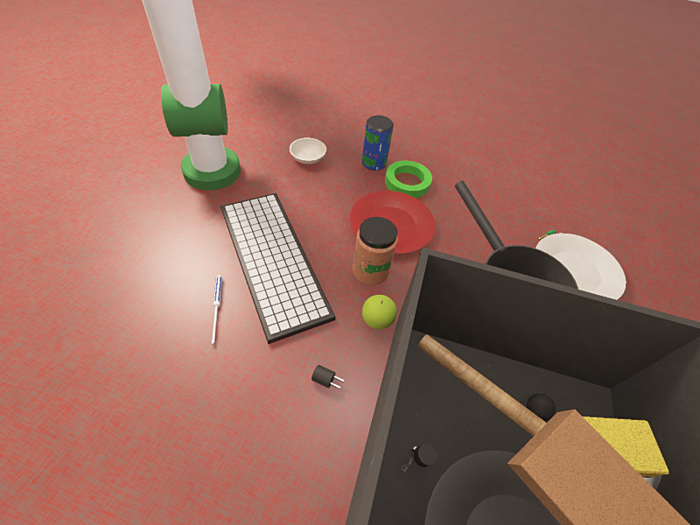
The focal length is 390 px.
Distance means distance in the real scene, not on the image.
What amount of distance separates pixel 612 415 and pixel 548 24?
1.696 metres

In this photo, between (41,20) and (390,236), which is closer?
(390,236)

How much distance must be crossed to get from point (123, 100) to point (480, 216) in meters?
1.040

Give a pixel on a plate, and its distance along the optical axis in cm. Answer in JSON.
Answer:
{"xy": [586, 263], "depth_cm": 86.2}

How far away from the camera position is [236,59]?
1.308 m

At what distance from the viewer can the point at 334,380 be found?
665 mm

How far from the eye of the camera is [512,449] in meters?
0.615

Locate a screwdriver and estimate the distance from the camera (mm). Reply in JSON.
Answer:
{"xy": [216, 303], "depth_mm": 726}

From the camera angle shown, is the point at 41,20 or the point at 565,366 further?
the point at 41,20

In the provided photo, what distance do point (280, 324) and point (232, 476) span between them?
0.246 metres

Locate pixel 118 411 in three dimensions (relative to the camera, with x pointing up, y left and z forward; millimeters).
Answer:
(-233, 361, 610)

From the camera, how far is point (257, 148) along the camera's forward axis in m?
1.031

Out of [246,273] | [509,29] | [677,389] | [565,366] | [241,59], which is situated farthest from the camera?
[509,29]

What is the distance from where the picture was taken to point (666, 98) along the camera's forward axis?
136.2 cm

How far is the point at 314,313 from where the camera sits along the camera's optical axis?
722 mm

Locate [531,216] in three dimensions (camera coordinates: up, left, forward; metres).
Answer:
(0.111, -0.440, 0.948)

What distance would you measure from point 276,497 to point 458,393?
1.075 feet

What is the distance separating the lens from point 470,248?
0.871m

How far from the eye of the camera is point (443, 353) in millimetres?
594

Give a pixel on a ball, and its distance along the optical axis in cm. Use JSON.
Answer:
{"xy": [542, 406], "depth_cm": 62.0}
